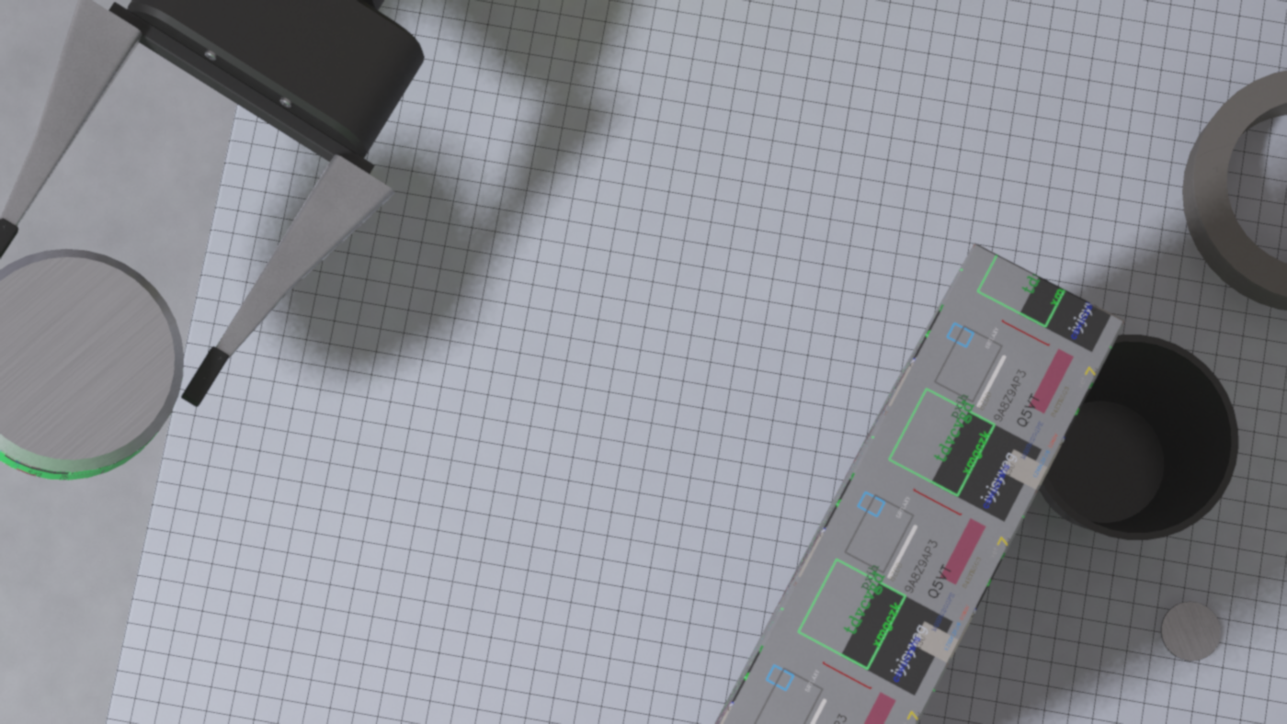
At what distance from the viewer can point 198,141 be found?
1963 mm

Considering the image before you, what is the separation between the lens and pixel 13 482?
1.92 metres

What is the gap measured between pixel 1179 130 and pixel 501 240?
1.005 feet

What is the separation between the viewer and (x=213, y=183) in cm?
195.7

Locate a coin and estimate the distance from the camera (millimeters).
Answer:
(1190, 631), 1076 millimeters

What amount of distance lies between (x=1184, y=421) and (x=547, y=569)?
0.915 feet

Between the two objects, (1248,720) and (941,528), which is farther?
(1248,720)

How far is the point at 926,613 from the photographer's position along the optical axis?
79.9cm

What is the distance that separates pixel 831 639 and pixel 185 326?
121.7 centimetres

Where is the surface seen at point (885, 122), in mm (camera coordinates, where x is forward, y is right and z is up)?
(1119, 108, 107)

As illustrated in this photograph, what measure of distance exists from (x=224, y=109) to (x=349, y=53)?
3.304ft

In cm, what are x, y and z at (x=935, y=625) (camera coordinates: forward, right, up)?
(79.8, 9.3, -8.4)

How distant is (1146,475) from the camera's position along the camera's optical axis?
1.09m

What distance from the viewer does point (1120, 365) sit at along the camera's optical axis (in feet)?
3.44

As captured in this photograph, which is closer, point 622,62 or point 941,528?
point 941,528

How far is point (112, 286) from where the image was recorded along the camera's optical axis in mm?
946

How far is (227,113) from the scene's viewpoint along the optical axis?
196.7cm

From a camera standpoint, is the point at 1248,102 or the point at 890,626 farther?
the point at 1248,102
